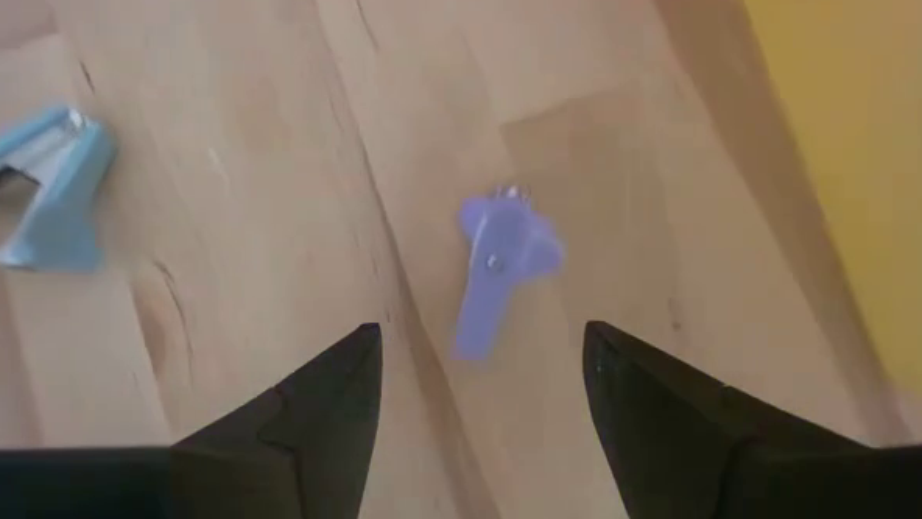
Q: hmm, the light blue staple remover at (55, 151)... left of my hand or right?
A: Looks like left.
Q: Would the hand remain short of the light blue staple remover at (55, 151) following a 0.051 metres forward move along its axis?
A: yes
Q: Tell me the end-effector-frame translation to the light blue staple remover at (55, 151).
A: You'd move 0.136 metres left, 0.030 metres up and 0.068 metres forward.
